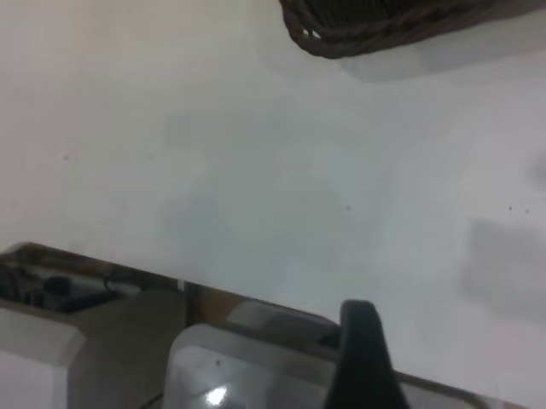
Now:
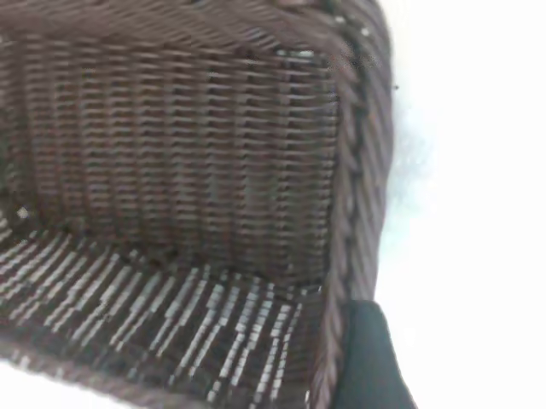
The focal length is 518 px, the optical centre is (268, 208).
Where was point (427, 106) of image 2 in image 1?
out of view
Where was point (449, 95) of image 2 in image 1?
out of view
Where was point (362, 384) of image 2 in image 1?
on the gripper
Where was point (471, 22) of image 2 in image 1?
out of view
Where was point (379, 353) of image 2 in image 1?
on the gripper
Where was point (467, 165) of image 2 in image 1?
out of view
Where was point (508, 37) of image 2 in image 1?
out of view
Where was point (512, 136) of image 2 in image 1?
out of view
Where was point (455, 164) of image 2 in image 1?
out of view
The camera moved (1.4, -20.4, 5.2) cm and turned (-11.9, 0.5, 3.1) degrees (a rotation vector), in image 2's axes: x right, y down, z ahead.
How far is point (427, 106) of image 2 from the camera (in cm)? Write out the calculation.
In image 1: out of view, so can't triangulate
Depth by eye ≈ 25.7 cm
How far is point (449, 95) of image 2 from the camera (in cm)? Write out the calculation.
In image 1: out of view, so can't triangulate
Depth by eye ≈ 25.2 cm
